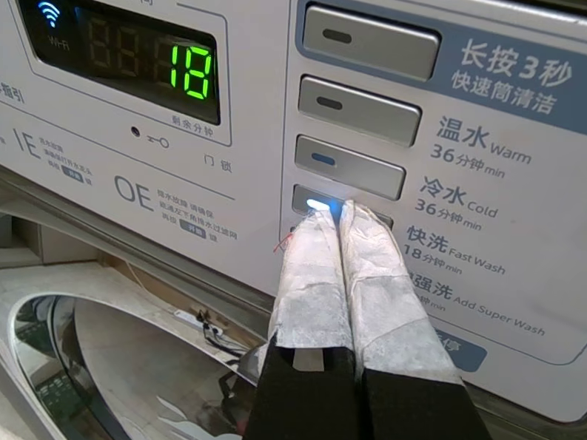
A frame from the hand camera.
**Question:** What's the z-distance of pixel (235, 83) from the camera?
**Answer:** around 4.7 inches

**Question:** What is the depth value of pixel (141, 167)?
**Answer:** around 6.3 inches

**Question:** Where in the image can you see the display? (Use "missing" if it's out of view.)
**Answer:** (189, 72)

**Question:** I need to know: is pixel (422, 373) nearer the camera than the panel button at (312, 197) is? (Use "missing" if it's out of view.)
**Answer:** yes

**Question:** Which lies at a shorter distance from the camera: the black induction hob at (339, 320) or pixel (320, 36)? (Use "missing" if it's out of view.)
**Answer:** missing

